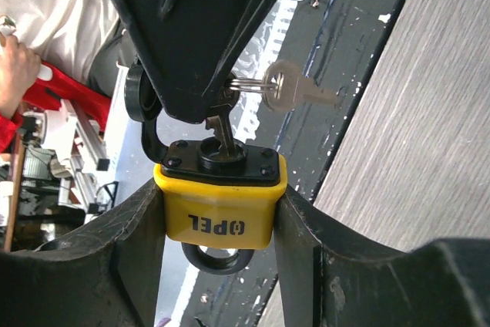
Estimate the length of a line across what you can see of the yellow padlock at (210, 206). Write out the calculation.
Actual span ≈ 4.1 cm
Edges: (165, 210), (276, 201)
Apparent span = √((276 - 165)² + (210 - 201)²) = 111 px
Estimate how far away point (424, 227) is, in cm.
22.1
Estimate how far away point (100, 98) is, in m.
0.977
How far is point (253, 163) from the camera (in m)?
0.123
